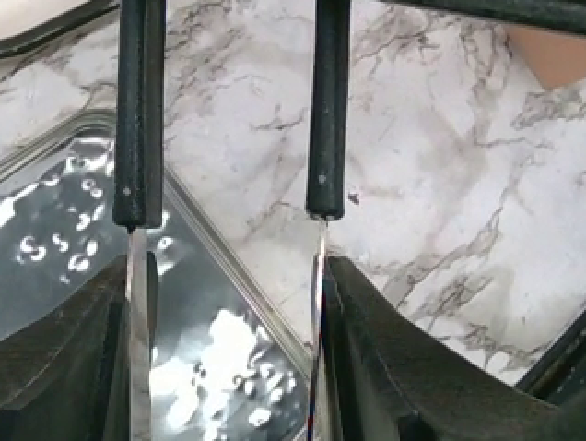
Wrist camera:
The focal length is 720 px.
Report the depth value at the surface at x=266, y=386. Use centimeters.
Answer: The depth is 34.1cm.
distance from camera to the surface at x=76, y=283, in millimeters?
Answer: Approximately 309mm.
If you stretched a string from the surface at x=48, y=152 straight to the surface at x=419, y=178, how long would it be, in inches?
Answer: Roughly 7.7in in a straight line.
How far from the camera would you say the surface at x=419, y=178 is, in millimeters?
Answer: Estimated at 397mm.
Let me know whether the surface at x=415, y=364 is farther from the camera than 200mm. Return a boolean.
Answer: False
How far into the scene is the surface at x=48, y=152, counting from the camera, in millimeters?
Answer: Around 309mm.
